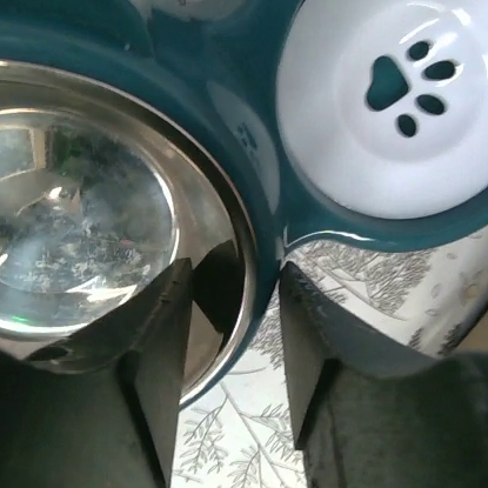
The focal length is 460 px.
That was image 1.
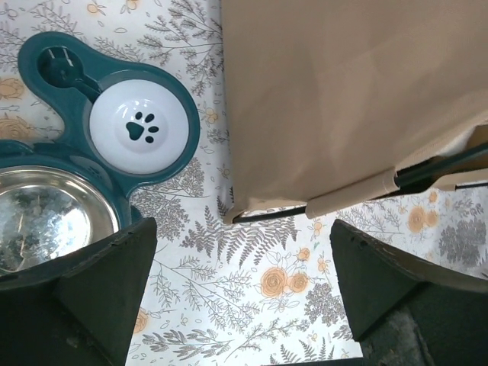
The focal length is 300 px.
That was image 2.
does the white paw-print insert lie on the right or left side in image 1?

right

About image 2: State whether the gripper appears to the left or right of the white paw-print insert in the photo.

right

